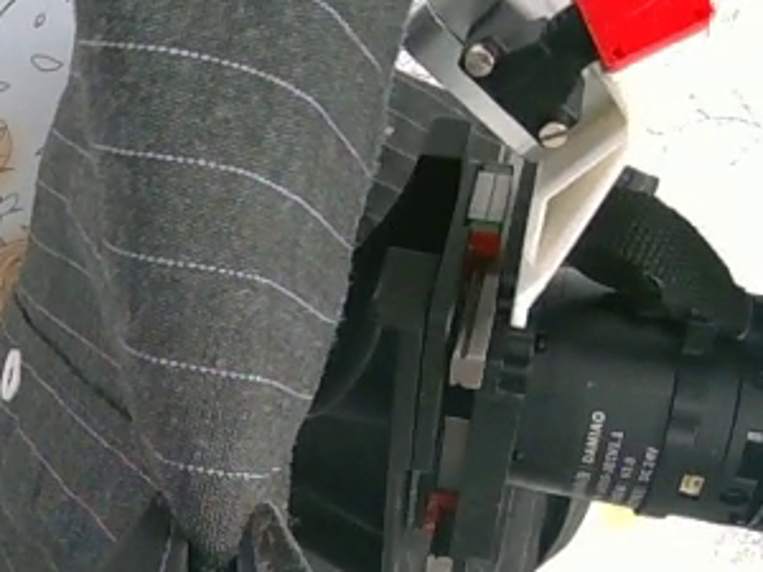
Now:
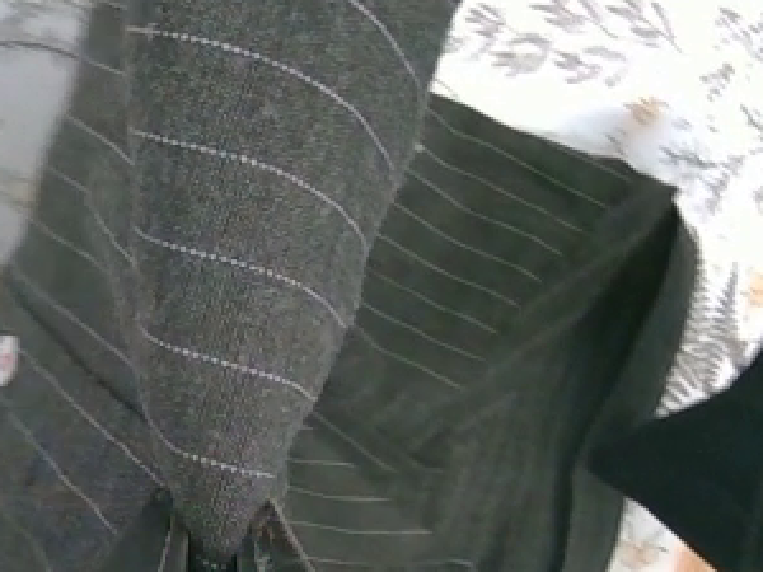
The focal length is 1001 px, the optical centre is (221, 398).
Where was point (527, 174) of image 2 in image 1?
hidden
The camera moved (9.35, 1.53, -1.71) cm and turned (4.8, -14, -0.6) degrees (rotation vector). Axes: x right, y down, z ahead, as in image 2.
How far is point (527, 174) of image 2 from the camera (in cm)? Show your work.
Match in image 1: hidden, so can't triangulate
Estimated depth: about 36.3 cm
